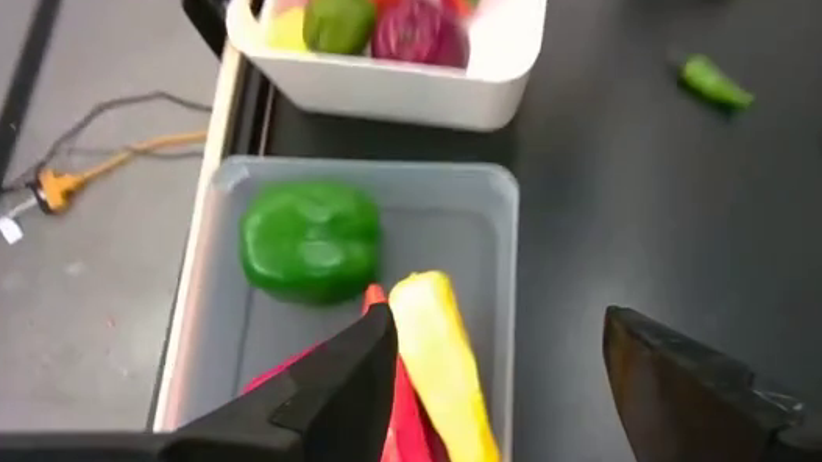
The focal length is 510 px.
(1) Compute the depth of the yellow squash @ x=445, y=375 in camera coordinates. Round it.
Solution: 27 cm
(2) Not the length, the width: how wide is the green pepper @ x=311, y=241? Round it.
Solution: 8 cm
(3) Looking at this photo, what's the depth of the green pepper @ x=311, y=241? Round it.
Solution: 28 cm
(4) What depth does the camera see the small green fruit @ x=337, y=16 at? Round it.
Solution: 30 cm
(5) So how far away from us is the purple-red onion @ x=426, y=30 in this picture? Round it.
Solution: 30 cm
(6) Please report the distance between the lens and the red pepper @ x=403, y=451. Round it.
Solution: 26 cm
